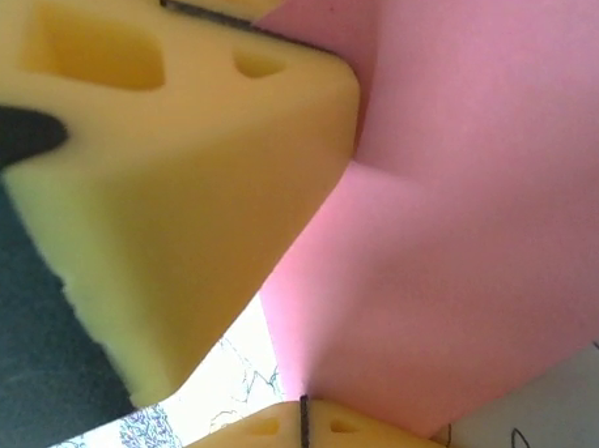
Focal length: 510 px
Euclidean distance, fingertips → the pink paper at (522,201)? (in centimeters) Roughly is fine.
6 cm.

